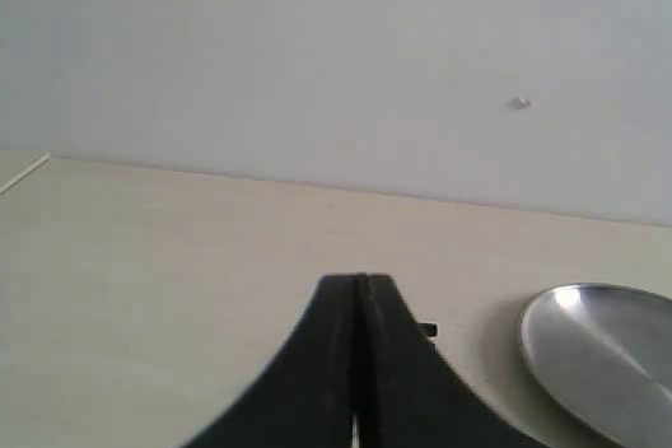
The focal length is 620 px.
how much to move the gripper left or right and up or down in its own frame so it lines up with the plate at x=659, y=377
22.1cm right and 24.4cm down.
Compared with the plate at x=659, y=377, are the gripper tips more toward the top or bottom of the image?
Top.
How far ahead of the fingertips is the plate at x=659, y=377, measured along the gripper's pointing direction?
About 27.5cm.
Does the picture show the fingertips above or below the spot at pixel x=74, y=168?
Below.
